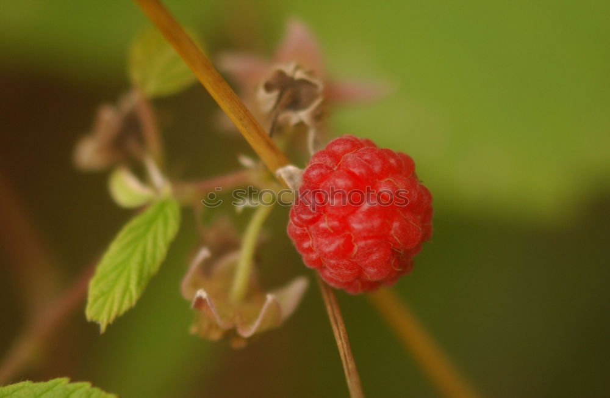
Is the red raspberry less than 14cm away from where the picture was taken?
Yes.
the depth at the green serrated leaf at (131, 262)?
8.6cm.
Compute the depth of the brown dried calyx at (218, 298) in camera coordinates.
8.9cm.
